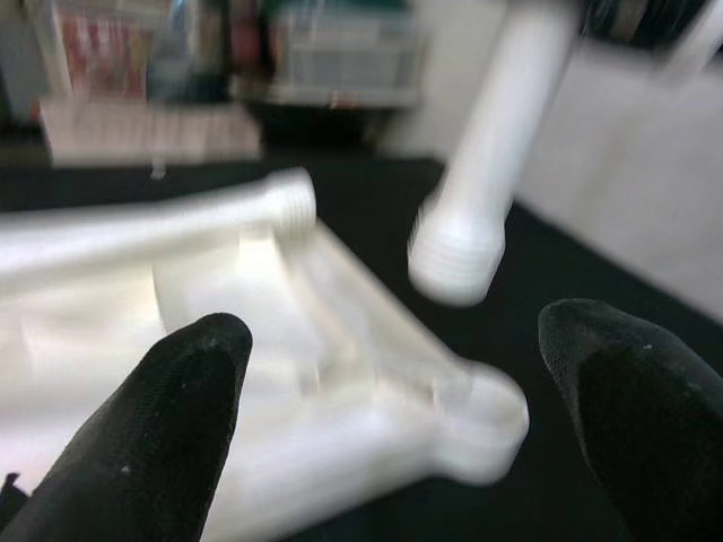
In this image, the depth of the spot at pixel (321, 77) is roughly 81 centimeters.
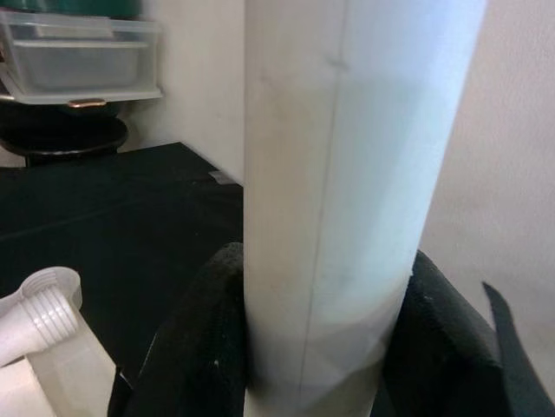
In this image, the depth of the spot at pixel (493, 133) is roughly 39 centimeters.
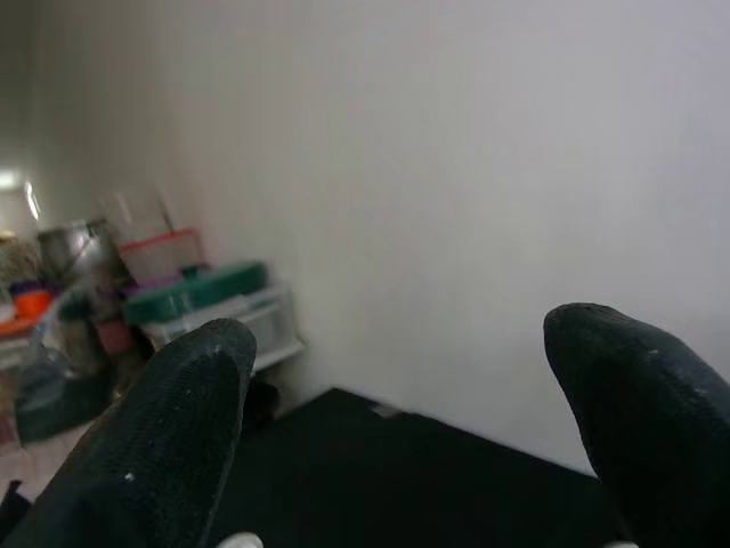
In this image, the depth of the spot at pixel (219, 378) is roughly 8 centimeters.
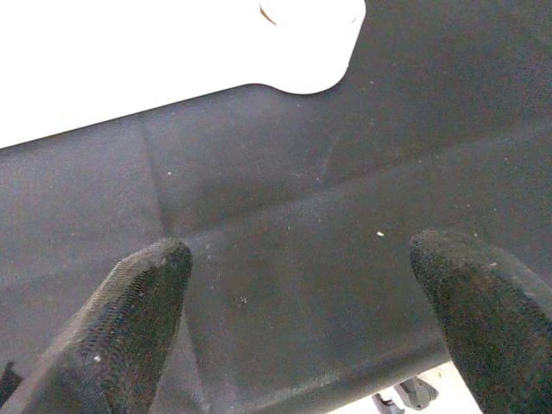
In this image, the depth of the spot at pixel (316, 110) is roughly 23 centimeters.
